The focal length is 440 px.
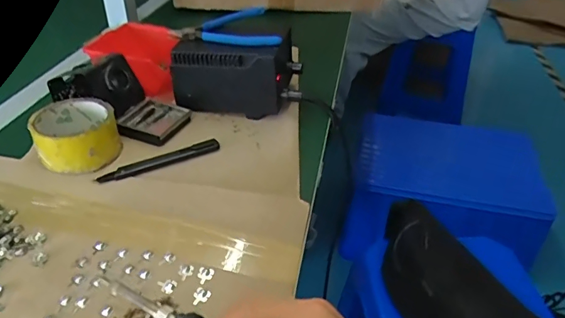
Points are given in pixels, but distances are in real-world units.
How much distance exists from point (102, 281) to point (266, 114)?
0.974 ft

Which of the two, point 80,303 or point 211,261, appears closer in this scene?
point 80,303

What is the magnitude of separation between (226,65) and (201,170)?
0.14 metres

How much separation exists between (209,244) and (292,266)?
80 mm

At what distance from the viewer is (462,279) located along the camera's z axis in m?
0.65

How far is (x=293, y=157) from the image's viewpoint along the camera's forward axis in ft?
1.70

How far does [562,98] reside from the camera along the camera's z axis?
250.0 cm

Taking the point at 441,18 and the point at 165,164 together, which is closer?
the point at 165,164

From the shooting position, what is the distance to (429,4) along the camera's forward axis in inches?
65.82

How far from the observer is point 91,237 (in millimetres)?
408

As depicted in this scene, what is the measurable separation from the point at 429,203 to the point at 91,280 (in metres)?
1.00

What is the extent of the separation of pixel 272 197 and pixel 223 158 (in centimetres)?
8.6

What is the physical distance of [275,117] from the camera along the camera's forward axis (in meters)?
0.58

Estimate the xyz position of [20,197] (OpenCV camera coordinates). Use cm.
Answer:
(-26.4, 3.9, 44.6)

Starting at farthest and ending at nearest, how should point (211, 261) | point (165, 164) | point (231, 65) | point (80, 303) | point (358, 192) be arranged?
point (358, 192)
point (231, 65)
point (165, 164)
point (211, 261)
point (80, 303)

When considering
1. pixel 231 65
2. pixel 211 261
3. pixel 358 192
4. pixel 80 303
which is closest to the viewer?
pixel 80 303

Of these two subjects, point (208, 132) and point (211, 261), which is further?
point (208, 132)

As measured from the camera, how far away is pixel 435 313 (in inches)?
24.67

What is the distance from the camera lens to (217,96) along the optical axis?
58.2 centimetres

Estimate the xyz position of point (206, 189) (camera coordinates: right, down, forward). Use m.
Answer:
(-0.079, 0.032, 0.465)

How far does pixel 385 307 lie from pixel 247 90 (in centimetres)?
39.7

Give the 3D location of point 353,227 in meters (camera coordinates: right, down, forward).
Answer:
(0.211, 0.202, 1.313)

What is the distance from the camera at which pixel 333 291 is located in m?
1.38
